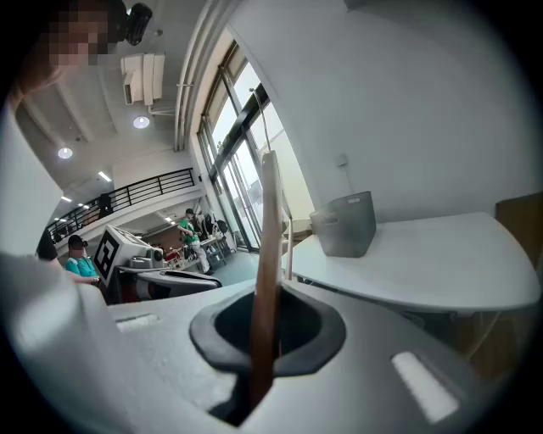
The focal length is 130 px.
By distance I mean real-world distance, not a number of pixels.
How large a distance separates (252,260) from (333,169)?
2688mm

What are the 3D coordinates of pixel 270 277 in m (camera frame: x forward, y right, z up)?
(0.078, 0.000, -0.039)

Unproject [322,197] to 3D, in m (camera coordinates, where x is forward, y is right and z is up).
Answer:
(1.111, 0.474, 0.176)

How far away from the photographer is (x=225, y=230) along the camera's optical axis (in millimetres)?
3953

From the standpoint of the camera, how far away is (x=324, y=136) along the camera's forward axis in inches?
35.35

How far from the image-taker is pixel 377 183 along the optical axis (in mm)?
740

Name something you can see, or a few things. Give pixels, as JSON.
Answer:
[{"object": "hanger", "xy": [268, 253]}]

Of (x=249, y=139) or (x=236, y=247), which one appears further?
(x=236, y=247)

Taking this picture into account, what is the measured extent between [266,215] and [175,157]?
20.114ft

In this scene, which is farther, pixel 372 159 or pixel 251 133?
pixel 251 133

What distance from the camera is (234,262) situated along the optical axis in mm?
3269

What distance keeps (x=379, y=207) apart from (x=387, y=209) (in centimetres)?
5.9

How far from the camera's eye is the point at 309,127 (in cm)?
95.7

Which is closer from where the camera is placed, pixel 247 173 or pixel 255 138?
pixel 255 138

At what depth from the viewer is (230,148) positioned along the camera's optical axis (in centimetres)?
252.9

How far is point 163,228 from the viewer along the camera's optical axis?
14.095ft

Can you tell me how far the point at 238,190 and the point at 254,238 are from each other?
1.229 metres

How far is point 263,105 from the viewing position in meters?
1.530
